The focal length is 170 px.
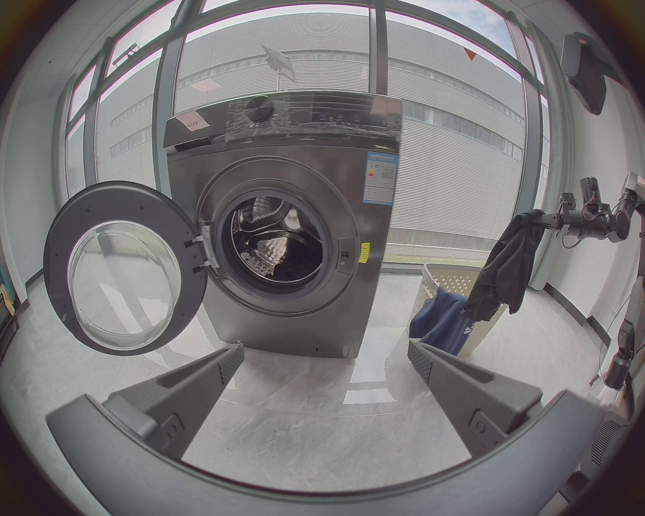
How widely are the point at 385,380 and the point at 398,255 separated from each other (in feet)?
3.149

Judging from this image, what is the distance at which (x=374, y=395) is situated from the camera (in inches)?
19.82

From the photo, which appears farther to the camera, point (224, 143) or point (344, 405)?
point (344, 405)

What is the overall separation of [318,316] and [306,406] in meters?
0.322

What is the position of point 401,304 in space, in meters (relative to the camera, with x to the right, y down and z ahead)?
(0.471, 0.277, 0.960)

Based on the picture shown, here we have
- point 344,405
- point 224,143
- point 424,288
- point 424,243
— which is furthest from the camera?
point 424,243

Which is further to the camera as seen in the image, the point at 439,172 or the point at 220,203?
the point at 439,172

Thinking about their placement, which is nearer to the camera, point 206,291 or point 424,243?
point 206,291

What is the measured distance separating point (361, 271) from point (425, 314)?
325 mm

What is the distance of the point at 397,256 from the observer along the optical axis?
1308 millimetres

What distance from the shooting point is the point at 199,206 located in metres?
0.394

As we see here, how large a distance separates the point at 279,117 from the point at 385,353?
2.854ft

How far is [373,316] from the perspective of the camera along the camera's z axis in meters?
0.870

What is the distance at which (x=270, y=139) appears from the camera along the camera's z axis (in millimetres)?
313

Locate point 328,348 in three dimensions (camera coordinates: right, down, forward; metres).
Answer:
(0.022, 0.339, 0.603)

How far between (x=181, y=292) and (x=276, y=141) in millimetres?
451

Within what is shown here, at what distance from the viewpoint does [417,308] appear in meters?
0.680

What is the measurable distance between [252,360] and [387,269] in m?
1.051

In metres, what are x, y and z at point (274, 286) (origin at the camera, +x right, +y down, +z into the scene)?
(-0.152, 0.093, 0.543)

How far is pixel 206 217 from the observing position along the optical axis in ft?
1.357

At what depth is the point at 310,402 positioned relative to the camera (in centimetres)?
48.4

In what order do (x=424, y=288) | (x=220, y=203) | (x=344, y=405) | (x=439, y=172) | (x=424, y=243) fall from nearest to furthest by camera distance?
(x=220, y=203), (x=344, y=405), (x=424, y=288), (x=439, y=172), (x=424, y=243)

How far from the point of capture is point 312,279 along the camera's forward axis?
52.5 centimetres
